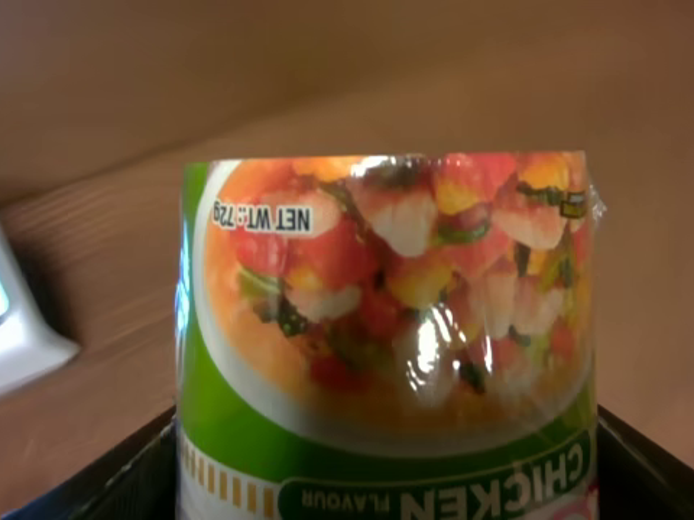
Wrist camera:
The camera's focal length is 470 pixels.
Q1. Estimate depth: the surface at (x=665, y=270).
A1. 40.9 cm

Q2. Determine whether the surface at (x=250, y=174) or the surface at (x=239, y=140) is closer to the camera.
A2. The surface at (x=250, y=174)

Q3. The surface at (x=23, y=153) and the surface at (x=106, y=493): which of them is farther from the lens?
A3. The surface at (x=23, y=153)

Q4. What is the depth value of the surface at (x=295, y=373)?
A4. 6.1 cm

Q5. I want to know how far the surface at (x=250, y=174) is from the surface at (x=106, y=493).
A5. 4.8 cm

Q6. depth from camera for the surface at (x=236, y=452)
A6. 6.5 cm

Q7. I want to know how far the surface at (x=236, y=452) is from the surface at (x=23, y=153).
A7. 44.9 cm

